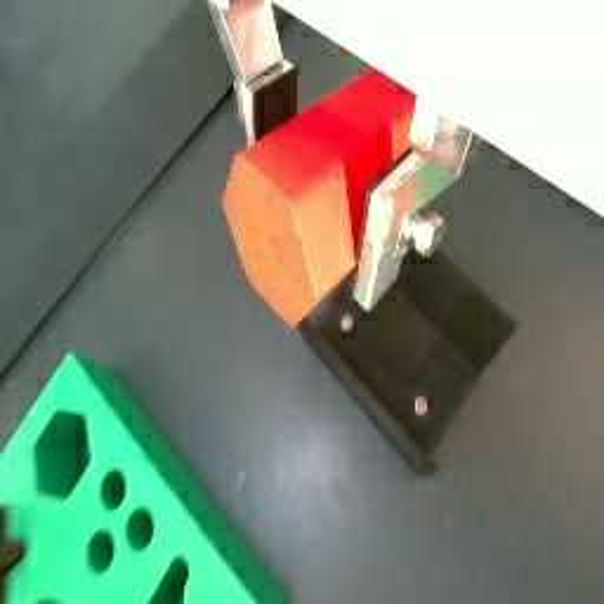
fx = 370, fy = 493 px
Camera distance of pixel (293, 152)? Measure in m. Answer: 0.122
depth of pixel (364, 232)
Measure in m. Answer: 0.117
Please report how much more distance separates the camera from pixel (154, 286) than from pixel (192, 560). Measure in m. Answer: 0.114
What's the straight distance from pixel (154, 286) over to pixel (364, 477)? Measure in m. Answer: 0.238
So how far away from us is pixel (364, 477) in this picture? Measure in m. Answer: 0.289
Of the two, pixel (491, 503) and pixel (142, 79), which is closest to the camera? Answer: pixel (491, 503)
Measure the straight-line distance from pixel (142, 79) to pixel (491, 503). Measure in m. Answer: 0.414
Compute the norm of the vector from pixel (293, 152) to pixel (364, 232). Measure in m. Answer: 0.031
